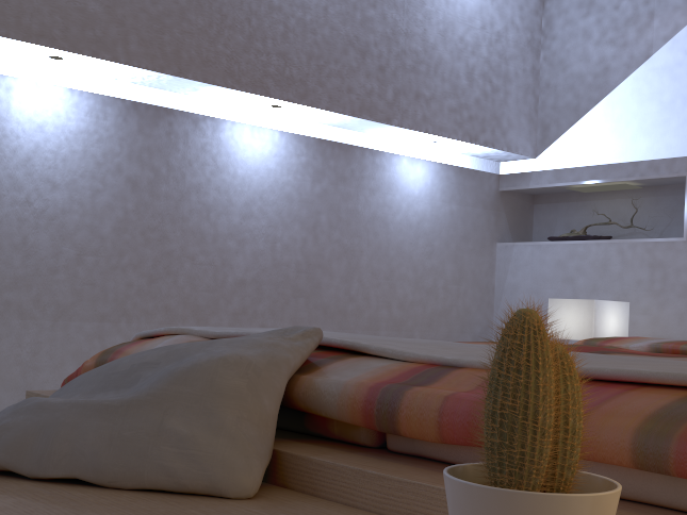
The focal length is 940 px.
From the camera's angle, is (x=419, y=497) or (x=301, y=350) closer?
(x=419, y=497)

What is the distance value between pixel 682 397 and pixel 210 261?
2.77 metres

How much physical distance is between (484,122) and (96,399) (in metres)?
3.44

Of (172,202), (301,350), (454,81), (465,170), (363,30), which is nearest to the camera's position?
(301,350)

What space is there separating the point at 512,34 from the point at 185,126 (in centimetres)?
185

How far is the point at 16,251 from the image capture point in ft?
10.5

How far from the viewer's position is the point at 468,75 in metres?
4.45

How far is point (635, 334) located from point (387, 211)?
1251 mm

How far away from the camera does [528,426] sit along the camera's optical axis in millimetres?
746

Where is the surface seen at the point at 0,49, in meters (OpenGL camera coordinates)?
(-1.13, 0.69, -3.09)

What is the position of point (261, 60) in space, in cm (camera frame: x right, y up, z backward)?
(-32, 76, -363)

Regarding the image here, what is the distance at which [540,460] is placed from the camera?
2.48ft

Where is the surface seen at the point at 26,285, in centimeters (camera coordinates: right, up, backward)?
(-110, -10, -321)

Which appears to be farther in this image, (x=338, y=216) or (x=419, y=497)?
(x=338, y=216)

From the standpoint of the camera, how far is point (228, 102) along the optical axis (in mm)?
3772

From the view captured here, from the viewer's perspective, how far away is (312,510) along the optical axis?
48.1 inches

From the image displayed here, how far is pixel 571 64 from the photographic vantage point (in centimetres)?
469

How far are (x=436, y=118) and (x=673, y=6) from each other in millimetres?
1157

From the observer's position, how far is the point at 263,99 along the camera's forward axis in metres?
3.69

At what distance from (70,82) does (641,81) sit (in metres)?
2.57

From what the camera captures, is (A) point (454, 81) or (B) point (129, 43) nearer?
(B) point (129, 43)

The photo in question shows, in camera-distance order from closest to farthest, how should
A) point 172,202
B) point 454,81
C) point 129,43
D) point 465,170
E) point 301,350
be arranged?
point 301,350
point 129,43
point 172,202
point 454,81
point 465,170

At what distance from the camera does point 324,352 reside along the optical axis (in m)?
1.65
